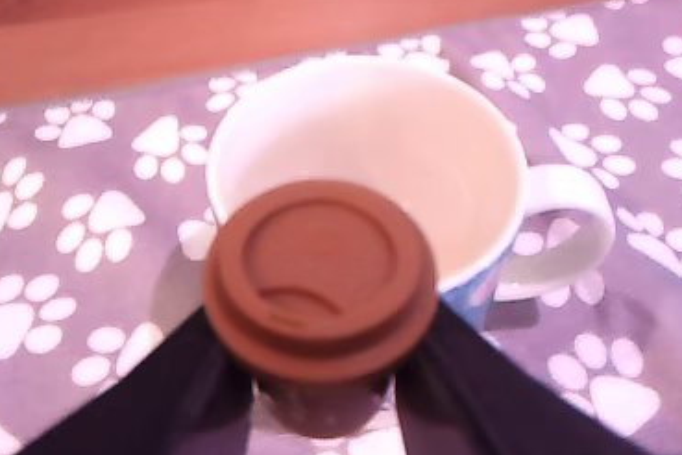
(1) Ranking the objects by how close they appear to the image's bottom edge, closest first, does the brown coffee capsule at [322, 300] rank above the white mug at [403, 130]?
Solution: Yes.
(2) Once the picture is rotated 180 degrees, which would have the smaller top-origin y pixel value, the brown coffee capsule at [322, 300] or the white mug at [403, 130]?
Solution: The brown coffee capsule.
